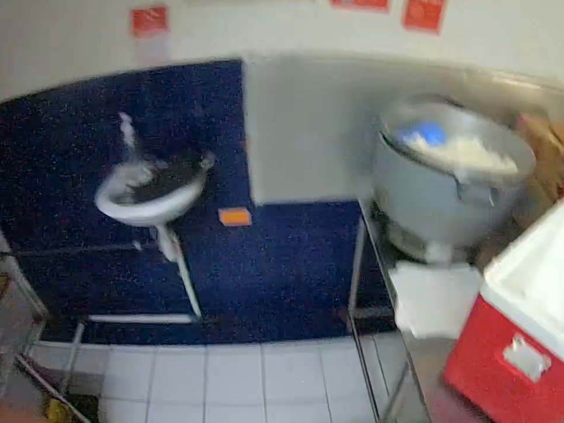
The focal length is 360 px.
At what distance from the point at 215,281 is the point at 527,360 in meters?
1.466

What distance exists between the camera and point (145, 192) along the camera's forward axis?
1279 millimetres

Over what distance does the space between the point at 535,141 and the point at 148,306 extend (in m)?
1.919

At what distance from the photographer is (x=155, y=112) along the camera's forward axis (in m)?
1.250

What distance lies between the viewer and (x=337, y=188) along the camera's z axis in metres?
1.454

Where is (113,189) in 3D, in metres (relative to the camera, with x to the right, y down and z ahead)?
(-0.652, -0.092, 1.278)

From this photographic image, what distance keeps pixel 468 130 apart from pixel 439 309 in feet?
2.139

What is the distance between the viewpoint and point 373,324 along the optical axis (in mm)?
1685

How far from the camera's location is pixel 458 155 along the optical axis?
40.77 inches

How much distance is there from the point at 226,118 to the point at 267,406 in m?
1.272

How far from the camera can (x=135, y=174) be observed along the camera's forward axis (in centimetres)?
127.2

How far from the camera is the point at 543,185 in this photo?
975 mm

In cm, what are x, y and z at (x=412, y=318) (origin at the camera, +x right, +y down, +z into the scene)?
(33.7, 28.5, 88.3)

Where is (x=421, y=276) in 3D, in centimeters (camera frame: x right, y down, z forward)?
(41.1, 19.4, 100.5)

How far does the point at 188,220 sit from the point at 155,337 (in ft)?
2.659

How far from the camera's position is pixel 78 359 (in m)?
1.684

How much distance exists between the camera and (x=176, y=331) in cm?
190.6
